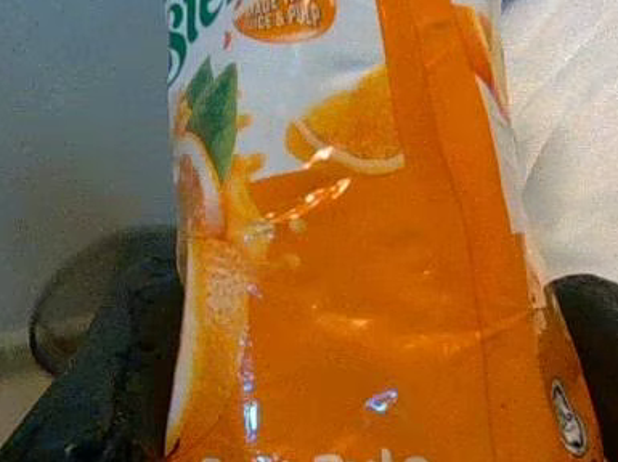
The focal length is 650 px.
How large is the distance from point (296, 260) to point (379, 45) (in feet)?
0.083

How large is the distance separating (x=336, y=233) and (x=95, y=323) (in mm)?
32

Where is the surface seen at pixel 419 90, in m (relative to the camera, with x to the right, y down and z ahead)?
(0.012, -0.015, 0.069)

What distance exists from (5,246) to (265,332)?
92.4 centimetres

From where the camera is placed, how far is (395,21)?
71 mm

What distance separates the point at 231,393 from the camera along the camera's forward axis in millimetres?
64

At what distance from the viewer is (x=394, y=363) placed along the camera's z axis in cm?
6.1

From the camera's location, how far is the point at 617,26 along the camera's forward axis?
417 mm

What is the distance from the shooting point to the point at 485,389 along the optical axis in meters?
0.061

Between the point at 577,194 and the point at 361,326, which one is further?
the point at 577,194

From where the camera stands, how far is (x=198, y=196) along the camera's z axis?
7.4 centimetres

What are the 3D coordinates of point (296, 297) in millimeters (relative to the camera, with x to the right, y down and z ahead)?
(-1, 7, 65)

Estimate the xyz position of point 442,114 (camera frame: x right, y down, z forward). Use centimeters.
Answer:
(1.4, -1.2, 6.9)

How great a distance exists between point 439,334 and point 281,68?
3.3cm

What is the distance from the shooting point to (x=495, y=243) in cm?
6.6

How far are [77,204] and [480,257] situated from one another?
0.856 meters

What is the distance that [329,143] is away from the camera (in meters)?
0.069

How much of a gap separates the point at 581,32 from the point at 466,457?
430mm

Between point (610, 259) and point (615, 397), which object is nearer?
point (615, 397)

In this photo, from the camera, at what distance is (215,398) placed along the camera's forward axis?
6.5cm

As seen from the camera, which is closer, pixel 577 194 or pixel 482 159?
pixel 482 159
